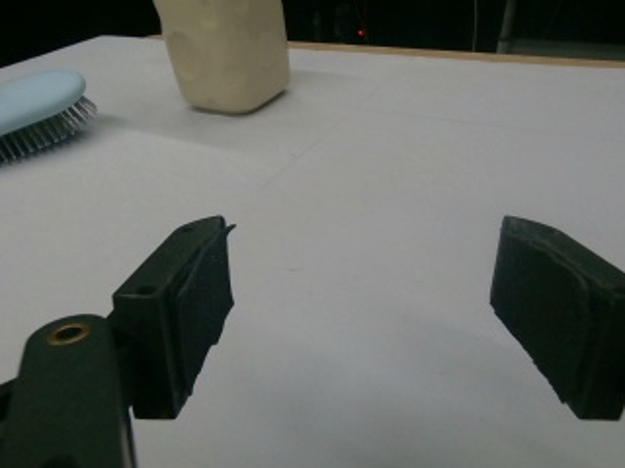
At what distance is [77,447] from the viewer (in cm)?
4.8

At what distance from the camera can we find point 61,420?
5.2 cm

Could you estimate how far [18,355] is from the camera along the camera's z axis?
0.580 ft

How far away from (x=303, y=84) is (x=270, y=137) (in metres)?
0.12

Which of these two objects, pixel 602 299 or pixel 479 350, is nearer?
pixel 602 299

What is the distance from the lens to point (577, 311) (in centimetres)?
7.4

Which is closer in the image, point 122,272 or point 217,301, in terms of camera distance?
point 217,301

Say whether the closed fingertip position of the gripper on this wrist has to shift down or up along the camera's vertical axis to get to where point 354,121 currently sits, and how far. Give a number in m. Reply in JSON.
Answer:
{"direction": "up", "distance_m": 0.093}

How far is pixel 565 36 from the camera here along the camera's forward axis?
1.37m

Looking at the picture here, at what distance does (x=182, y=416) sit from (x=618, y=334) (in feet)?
0.44

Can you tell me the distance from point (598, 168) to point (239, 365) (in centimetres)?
23.0

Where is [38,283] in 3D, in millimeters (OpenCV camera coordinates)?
(-134, 24, 211)

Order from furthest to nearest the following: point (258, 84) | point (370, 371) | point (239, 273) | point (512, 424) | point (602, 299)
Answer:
point (258, 84), point (239, 273), point (370, 371), point (512, 424), point (602, 299)

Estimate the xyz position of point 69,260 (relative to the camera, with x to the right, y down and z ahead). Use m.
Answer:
(-0.126, 0.014, 0.223)

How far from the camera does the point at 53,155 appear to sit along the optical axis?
33.2 centimetres

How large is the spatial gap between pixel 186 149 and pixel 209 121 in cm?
4.8

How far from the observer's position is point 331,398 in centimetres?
14.7

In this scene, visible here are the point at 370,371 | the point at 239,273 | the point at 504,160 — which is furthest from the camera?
the point at 504,160

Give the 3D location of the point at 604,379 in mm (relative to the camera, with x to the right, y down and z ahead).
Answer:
(51, 25, 71)

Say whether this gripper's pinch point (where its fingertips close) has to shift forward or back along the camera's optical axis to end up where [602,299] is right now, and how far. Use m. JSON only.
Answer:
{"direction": "back", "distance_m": 0.043}

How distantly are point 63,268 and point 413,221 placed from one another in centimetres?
18.0

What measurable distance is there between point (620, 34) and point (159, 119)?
1.54m

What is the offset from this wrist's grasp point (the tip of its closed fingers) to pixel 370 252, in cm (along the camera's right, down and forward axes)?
(1.5, 0.3, 9.3)

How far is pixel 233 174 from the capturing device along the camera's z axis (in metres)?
0.28

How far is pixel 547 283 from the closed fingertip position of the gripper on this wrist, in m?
0.04

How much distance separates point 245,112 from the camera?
0.36m

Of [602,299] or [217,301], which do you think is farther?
[217,301]
